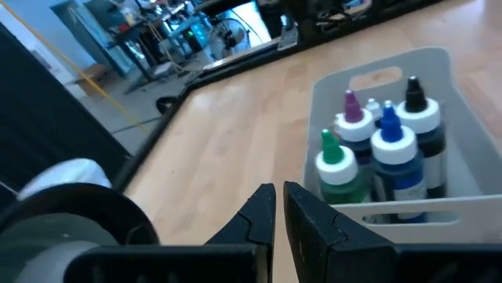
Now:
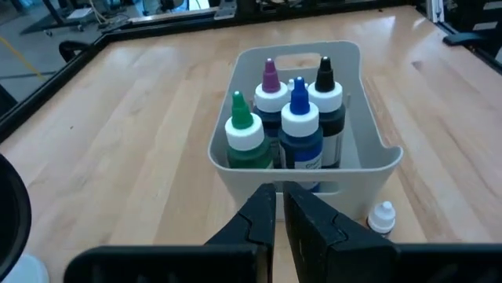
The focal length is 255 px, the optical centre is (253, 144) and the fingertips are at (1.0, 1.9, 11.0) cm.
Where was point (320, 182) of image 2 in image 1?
[427, 212]
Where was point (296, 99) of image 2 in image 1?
[387, 127]
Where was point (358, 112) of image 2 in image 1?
[461, 125]
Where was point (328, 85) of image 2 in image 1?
[420, 104]
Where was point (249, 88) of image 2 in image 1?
[330, 116]
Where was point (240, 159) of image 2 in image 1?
[335, 193]
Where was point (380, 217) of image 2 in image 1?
out of view
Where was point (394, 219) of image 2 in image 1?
out of view
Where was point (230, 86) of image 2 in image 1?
[311, 119]
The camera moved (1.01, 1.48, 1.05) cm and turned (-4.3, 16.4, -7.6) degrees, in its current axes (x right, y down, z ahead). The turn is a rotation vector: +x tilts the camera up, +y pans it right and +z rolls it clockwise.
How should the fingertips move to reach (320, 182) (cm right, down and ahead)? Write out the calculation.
Match in image 1: (427, 212)
Lens distortion: small
Without the rotation = (427, 212) rotated by (4.3, -16.4, 7.6) degrees = (326, 199)
Parallax in y = 199 - 182 = 17 px
Pixels from centre = 199 - 144 = 55 px
Depth = (focal length × move down - pixels from centre × move ahead) / parallax = (255 × 1.48 - 55 × 1.05) / 17 = (377.4 - 57.75) / 17 = 319.65 / 17 = 18.8 cm
Right of the camera = (x - centre x) × depth / focal length = (320 - 253) × 18.8 / 255 = 4.9 cm
Down from the camera = (y - centre y) × depth / focal length = (182 - 144) × 18.8 / 255 = 2.8 cm
Offset = (right, down, depth) - fingertips = (4.9, 2.8, 18.8) - (1.0, 1.9, 11.0) = (3.9, 0.9, 7.8) cm
Between the fingers? no
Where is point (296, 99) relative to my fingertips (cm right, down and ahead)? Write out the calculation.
Match in image 1: (387, 127)
Lens distortion: small
Without the rotation = (387, 127) rotated by (4.3, -16.4, 7.6) degrees = (307, 122)
Parallax in y = 122 - 99 = 23 px
Pixels from centre = 122 - 144 = -22 px
Depth = (focal length × move down - pixels from centre × move ahead) / parallax = (255 × 1.48 - (-22) × 1.05) / 23 = (377.4 - (-23.1)) / 23 = 400.5 / 23 = 17.4 cm
Right of the camera = (x - centre x) × depth / focal length = (296 - 253) × 17.4 / 255 = 2.9 cm
Down from the camera = (y - centre y) × depth / focal length = (99 - 144) × 17.4 / 255 = -3.1 cm
Offset = (right, down, depth) - fingertips = (2.9, -3.1, 17.4) - (1.0, 1.9, 11.0) = (1.9, -5.0, 6.4) cm
Between the fingers? no
